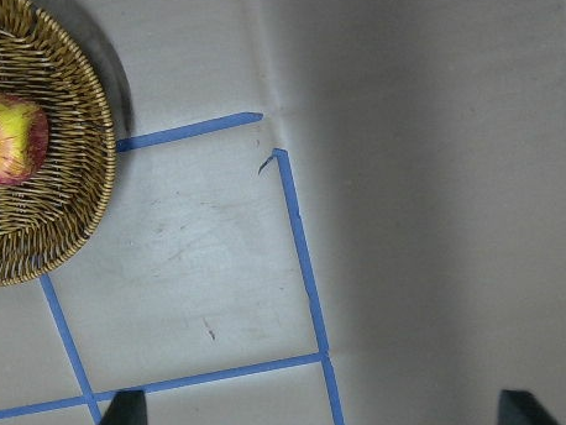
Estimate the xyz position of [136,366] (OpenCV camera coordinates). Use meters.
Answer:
(-0.140, 0.147, 0.541)

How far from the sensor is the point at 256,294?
51.9cm

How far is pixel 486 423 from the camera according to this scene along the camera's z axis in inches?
22.24

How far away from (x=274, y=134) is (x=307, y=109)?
0.03m

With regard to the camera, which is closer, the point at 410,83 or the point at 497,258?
the point at 410,83

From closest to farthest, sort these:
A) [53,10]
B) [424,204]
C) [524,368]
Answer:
1. [53,10]
2. [424,204]
3. [524,368]

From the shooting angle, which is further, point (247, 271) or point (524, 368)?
point (524, 368)

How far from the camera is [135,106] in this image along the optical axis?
1.531 ft

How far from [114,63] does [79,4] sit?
5.1 centimetres

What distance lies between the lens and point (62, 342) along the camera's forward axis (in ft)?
1.75

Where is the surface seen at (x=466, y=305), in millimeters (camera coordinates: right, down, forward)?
(167, 85, 525)

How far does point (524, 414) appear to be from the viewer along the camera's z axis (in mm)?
133

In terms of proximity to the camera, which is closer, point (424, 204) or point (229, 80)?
point (229, 80)

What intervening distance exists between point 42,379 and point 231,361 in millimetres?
185

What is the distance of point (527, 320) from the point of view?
53.1cm

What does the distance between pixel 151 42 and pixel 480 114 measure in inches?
10.69

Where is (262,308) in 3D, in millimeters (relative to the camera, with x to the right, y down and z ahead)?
(-19, 88, 524)

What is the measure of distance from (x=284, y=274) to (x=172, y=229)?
10.8 cm

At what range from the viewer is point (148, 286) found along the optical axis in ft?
1.69

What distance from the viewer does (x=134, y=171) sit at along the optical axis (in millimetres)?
483

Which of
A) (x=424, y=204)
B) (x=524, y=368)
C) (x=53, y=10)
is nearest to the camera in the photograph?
(x=53, y=10)

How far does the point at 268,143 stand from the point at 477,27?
187 mm

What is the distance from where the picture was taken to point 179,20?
44.7cm
